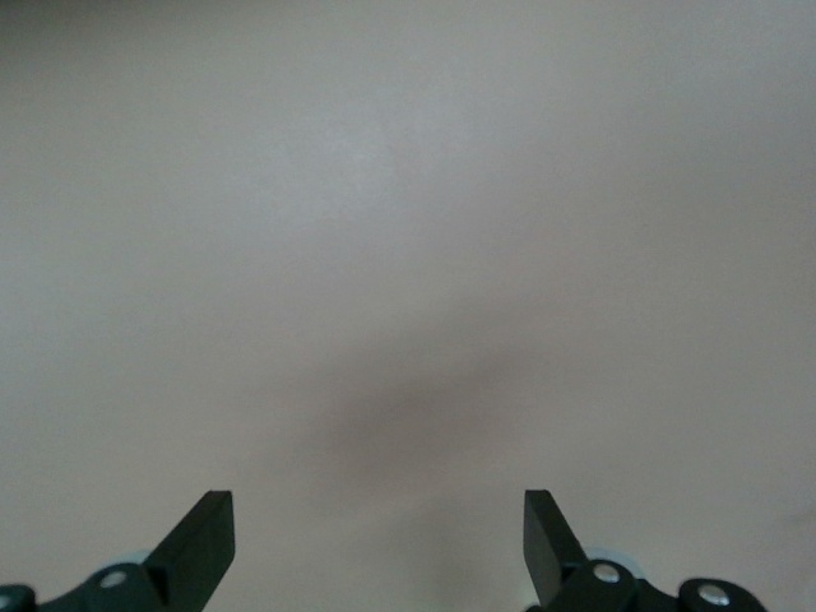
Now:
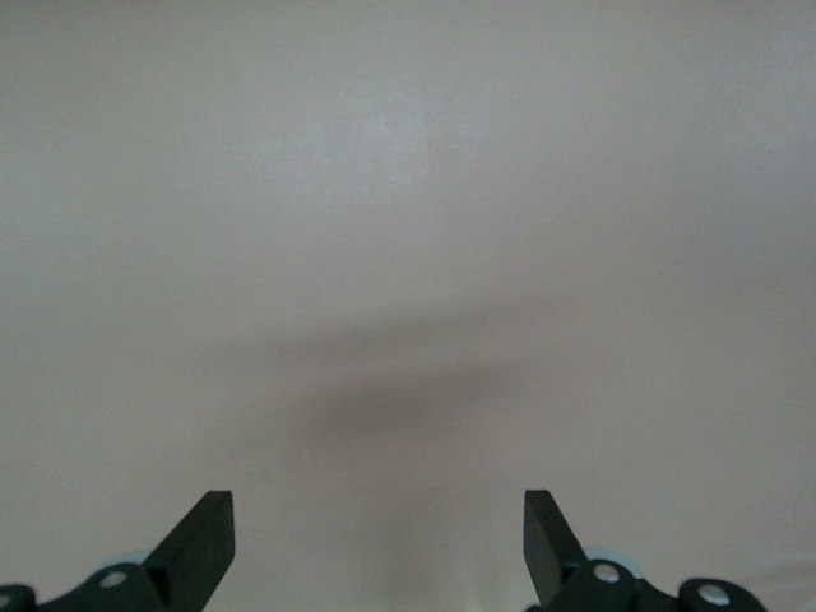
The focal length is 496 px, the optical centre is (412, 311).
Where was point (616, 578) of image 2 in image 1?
on the gripper
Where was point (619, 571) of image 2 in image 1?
on the gripper
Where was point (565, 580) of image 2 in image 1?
on the gripper
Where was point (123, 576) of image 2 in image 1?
on the gripper
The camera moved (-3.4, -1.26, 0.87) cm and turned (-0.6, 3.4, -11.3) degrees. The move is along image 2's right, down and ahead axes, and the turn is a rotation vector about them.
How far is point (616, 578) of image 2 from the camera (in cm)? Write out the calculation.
Same point in image 1: it moves with the camera, so can't triangulate
Estimated depth ≈ 10.2 cm
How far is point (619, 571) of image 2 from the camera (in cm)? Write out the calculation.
Same point in image 1: it moves with the camera, so can't triangulate
Estimated depth ≈ 10.4 cm
